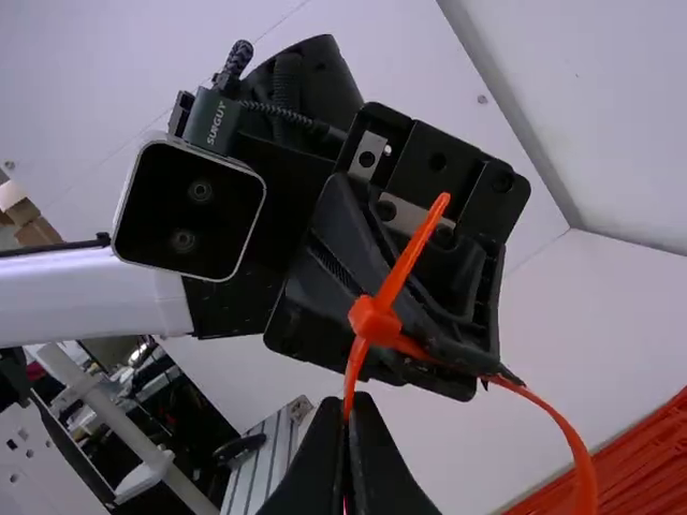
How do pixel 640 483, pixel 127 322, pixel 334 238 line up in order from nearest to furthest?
pixel 334 238
pixel 127 322
pixel 640 483

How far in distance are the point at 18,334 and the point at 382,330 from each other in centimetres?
27.0

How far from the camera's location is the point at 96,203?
72.4 cm

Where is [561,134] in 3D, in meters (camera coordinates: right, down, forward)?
(0.354, -0.209, 0.681)

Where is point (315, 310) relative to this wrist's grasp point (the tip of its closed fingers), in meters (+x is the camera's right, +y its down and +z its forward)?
(-0.010, -0.020, 0.031)

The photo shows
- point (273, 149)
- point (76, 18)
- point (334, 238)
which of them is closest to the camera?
point (334, 238)

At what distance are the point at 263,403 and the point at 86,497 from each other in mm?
505

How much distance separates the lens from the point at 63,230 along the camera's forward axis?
73.1 cm

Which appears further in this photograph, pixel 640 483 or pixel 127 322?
pixel 640 483

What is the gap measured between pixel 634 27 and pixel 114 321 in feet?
1.856

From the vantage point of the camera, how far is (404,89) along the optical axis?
71.8 centimetres

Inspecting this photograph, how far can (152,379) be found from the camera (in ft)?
5.337

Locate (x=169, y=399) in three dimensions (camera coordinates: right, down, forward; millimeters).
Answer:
(-705, 550, 1678)

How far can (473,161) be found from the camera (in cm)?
14.9

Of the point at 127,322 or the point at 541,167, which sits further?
the point at 541,167

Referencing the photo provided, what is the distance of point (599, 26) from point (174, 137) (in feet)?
1.795

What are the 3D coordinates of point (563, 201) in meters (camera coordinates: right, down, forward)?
(0.407, -0.115, 0.782)

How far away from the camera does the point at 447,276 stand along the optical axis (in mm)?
136

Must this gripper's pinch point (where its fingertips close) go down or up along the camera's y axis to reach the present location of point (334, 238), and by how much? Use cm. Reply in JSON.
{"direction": "up", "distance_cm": 4.2}

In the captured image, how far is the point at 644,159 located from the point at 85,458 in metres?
0.989

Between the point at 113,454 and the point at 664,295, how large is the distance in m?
1.894

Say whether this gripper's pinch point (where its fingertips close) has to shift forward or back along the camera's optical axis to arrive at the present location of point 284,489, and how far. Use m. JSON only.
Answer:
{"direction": "back", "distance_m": 0.037}

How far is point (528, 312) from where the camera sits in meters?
0.663

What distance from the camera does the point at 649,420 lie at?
39.3cm

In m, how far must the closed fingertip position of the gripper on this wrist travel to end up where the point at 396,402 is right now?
0.620

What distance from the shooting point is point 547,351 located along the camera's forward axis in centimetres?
56.6

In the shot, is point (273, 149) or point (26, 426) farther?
point (26, 426)
